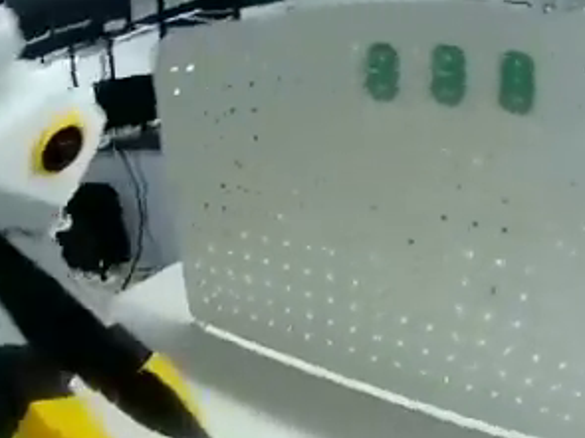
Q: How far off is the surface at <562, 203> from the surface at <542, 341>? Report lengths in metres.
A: approximately 0.12 m
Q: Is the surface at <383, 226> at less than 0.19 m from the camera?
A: nope
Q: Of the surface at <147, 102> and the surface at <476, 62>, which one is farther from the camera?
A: the surface at <147, 102>
